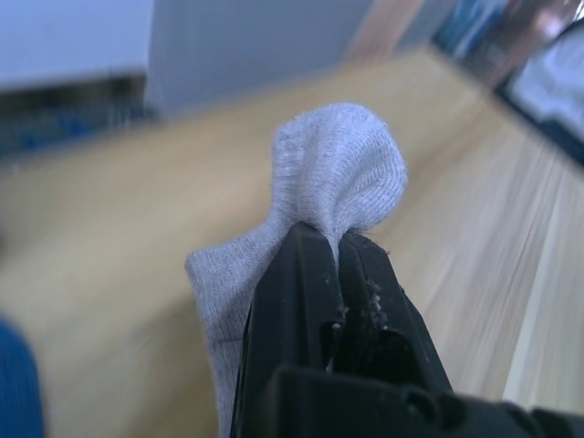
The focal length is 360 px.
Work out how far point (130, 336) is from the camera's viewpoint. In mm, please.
145 mm.

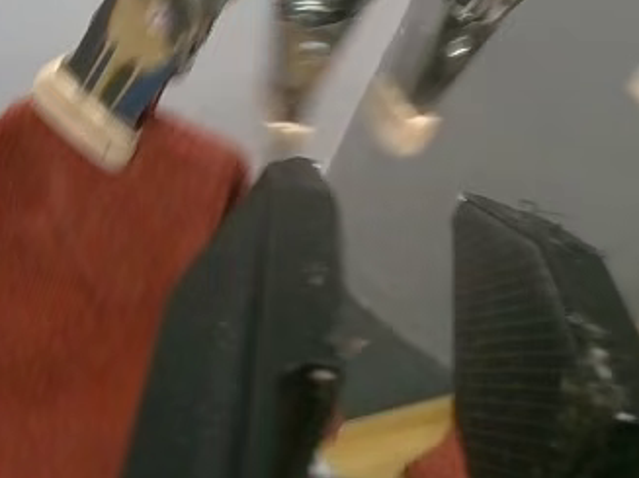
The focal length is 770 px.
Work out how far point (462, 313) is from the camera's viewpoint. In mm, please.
98 mm.

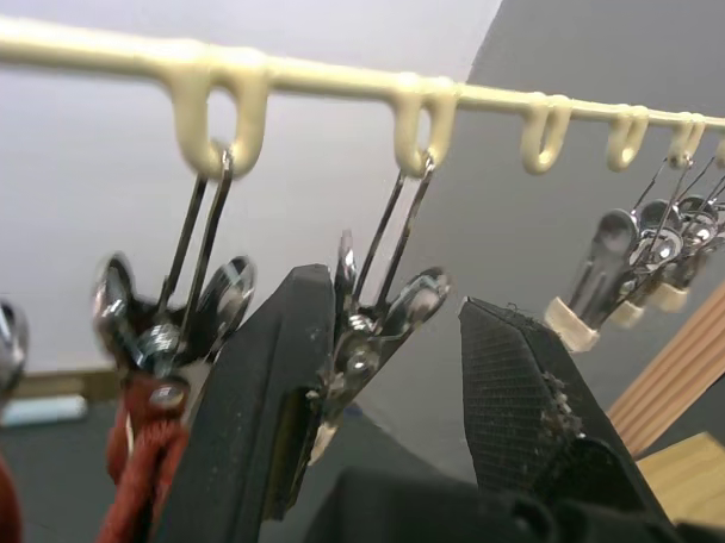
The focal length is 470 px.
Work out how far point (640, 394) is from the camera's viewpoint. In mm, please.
487 mm.

